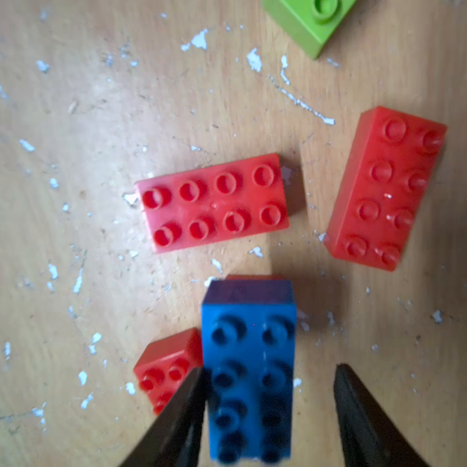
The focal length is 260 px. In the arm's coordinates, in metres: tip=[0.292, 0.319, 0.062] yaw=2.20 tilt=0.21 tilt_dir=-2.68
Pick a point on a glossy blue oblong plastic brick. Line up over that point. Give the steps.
Glossy blue oblong plastic brick: at (249, 335)
Spot straight below the gripper: (265, 380)
Gap right in the picture ≈ -0.006 m
Gap up in the picture ≈ 0.021 m
Picture right, in the arm's axes = (cos(yaw), sin(yaw)) = (cos(2.20), sin(2.20)) = (-0.589, 0.808)
Picture up, in the arm's axes = (-sin(yaw), cos(yaw)) = (-0.808, -0.589)
Move = gap right * picture right + gap up * picture up = -0.006 * (-0.589, 0.808) + 0.021 * (-0.808, -0.589) = (-0.013, -0.017) m
New position = tip + move = (0.292, 0.319) + (-0.013, -0.017) = (0.279, 0.302) m
Length of the move = sqrt((-0.013)^2 + (-0.017)^2) = 0.021 m
Lined up before the move (within 0.02 m)? 0.021 >= 0.02, so no
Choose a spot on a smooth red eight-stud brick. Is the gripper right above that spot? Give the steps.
Smooth red eight-stud brick: at (214, 202)
Spot straight below the gripper: (265, 380)
Gap right in the picture ≈ -0.022 m
Gap up in the picture ≈ 0.055 m
Picture right, in the arm's axes = (cos(yaw), sin(yaw)) = (cos(2.20), sin(2.20)) = (-0.589, 0.808)
Picture up, in the arm's axes = (-sin(yaw), cos(yaw)) = (-0.808, -0.589)
Move = gap right * picture right + gap up * picture up = -0.022 * (-0.589, 0.808) + 0.055 * (-0.808, -0.589) = (-0.031, -0.050) m
New position = tip + move = (0.292, 0.319) + (-0.031, -0.050) = (0.261, 0.269) m
Length of the move = sqrt((-0.031)^2 + (-0.050)^2) = 0.059 m
Lined up (within 0.02 m)? 0.059 >= 0.02, so no
